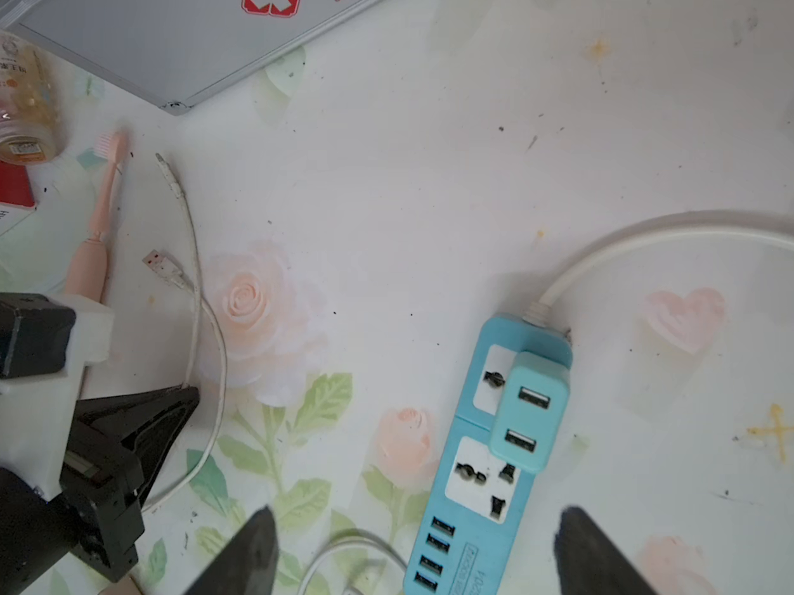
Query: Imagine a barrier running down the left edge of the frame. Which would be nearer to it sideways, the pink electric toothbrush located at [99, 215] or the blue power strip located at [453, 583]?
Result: The pink electric toothbrush.
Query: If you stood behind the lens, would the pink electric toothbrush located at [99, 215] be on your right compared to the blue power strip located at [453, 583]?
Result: No.
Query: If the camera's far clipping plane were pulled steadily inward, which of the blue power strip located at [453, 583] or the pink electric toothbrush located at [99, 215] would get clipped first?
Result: The pink electric toothbrush.
